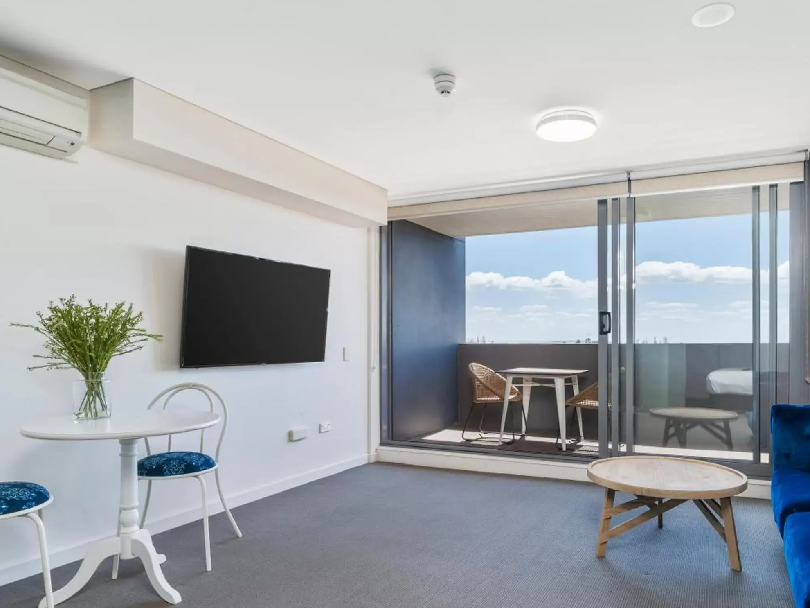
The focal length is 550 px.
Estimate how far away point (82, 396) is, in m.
2.545
